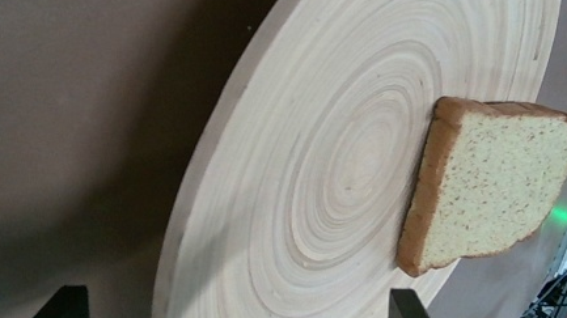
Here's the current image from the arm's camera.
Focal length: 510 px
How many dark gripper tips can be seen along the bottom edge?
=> Two
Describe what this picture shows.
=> A piece of bread with a brown crust rests on a round, pale wooden surface with swirling ring patterns, with dark gripper tips at the bottom edge.
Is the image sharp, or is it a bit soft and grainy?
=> A bit soft and grainy
The bread at [496, 179] left of the gripper?
=> no
What is the depth gap between the gripper fingertips and the bread at [496, 179], along the approach direction only?
=> 16.1 centimetres
